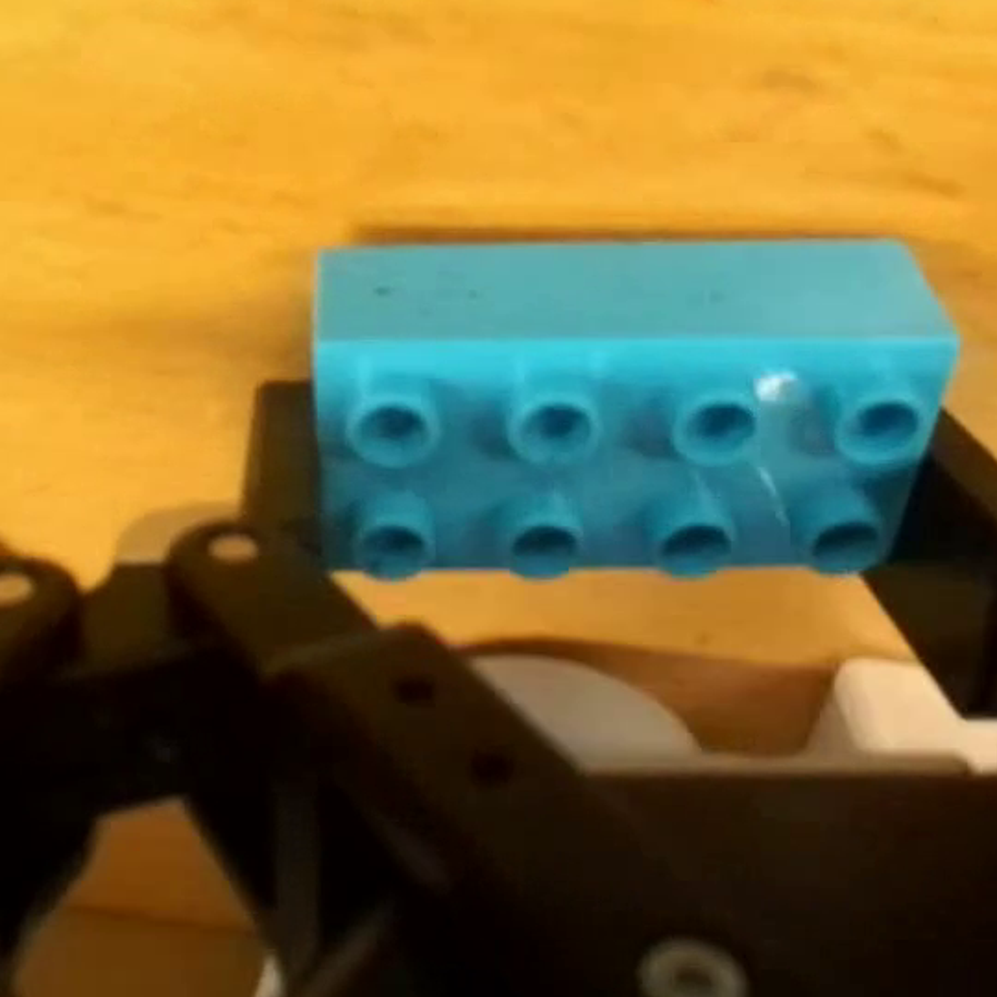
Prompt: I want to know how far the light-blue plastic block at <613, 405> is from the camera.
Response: Approx. 0.141 m.

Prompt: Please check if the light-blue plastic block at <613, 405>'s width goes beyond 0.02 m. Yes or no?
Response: Yes.

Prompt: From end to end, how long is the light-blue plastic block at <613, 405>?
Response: Approx. 0.064 m.

